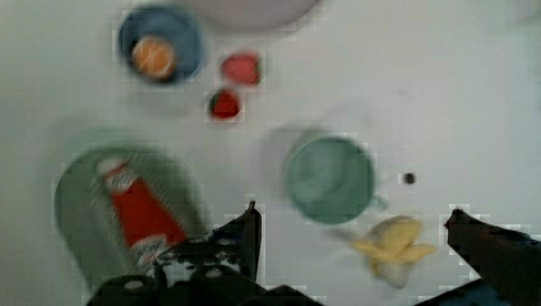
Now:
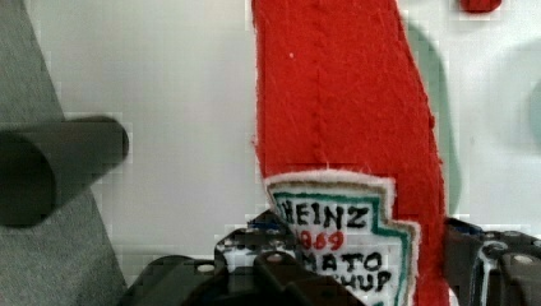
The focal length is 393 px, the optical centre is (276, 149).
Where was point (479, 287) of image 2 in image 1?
on the gripper
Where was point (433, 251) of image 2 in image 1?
moved
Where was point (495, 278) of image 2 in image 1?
on the gripper
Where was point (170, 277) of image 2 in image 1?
on the gripper
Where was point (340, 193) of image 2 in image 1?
out of view
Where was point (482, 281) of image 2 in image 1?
on the gripper
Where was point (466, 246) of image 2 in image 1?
on the gripper
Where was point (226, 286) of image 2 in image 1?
on the gripper
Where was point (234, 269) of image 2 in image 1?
on the gripper
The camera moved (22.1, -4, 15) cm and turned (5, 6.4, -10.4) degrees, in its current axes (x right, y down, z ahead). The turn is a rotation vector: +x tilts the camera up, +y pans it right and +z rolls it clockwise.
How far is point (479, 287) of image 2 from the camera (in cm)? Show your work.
In image 1: it moves with the camera, so can't triangulate
Depth by eye ≈ 11.9 cm
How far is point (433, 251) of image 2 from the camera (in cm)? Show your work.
In image 1: it moved, so can't triangulate
Depth by eye ≈ 13.6 cm
